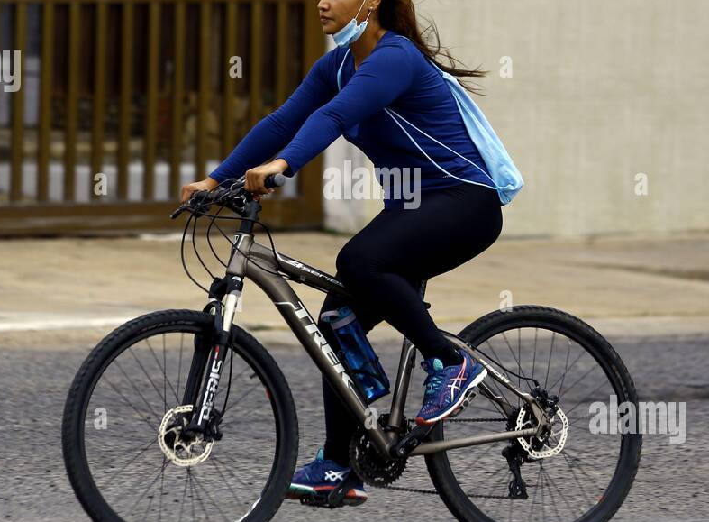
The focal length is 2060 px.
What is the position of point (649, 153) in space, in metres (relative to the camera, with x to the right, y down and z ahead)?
(2.18, -0.79, 15.11)

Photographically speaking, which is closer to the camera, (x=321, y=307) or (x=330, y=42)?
(x=321, y=307)

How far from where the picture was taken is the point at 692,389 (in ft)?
30.0

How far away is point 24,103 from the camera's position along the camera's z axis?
1379cm

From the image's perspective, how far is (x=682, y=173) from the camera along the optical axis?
15206 mm

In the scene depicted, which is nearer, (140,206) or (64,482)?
(64,482)

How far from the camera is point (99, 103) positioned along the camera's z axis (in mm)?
14054

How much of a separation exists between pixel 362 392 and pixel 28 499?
1331 mm

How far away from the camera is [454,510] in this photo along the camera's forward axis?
20.2ft

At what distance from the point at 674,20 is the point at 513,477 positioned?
934 centimetres

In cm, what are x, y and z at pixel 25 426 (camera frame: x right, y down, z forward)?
(-127, 64, 797)

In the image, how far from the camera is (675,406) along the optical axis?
8.70 m

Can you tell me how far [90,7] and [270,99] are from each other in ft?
4.91

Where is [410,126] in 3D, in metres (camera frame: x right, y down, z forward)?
(0.16, -0.40, 6.06)

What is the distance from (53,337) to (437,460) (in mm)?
4516

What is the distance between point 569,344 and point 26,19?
27.1 feet

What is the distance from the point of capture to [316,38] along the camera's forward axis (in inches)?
578

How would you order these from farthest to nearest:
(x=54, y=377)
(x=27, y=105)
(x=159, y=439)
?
(x=27, y=105), (x=54, y=377), (x=159, y=439)

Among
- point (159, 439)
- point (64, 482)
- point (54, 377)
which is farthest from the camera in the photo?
point (54, 377)

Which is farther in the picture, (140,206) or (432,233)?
(140,206)

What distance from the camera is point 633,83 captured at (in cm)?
1506

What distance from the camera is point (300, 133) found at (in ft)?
18.9

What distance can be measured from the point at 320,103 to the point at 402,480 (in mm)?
1653
